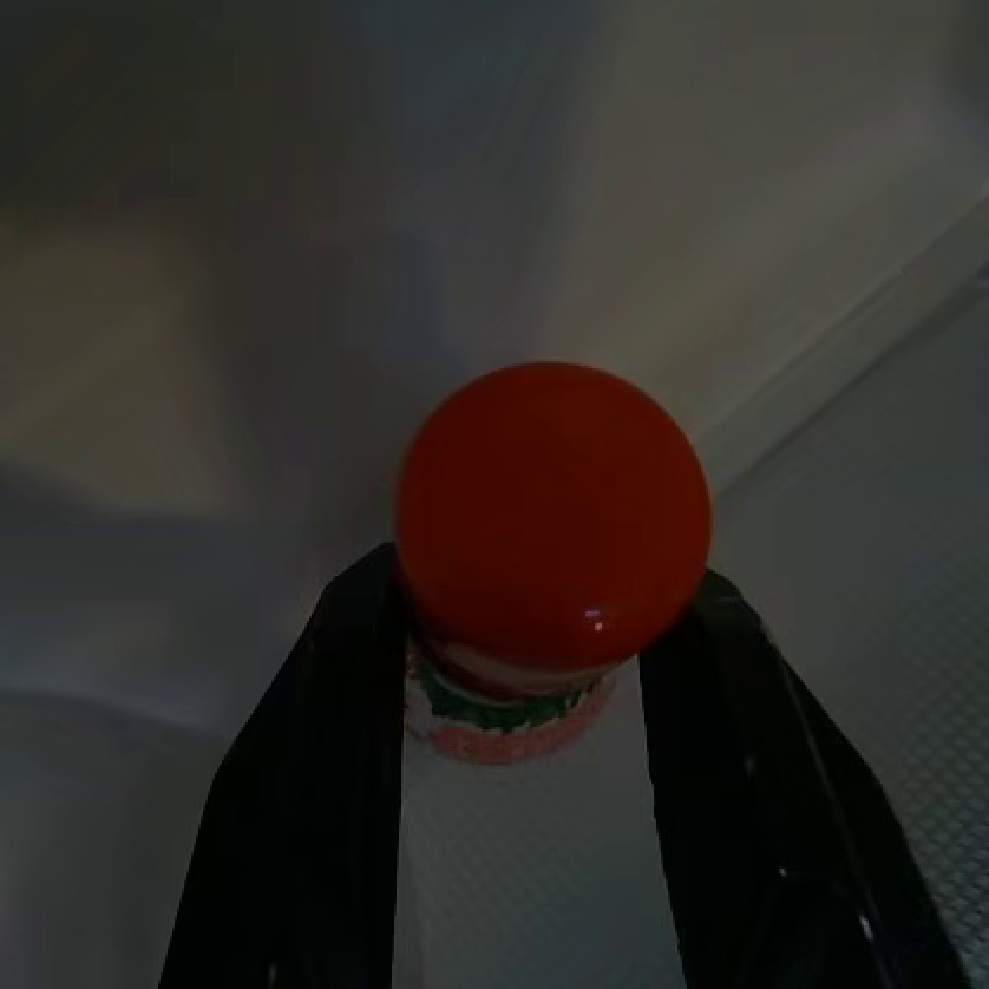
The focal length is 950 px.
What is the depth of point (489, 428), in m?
0.082
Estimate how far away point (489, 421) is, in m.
0.082
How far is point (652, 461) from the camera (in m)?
0.080
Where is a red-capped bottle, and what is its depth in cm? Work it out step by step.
Pixel: (553, 515)
Edges: (402, 562), (704, 562)
Size in pixels = 704 - 402 = 302 px
True size ~ 2.5 cm
Depth = focal length * true size / size in pixels = 950 * 2.5 / 302 = 7.9 cm
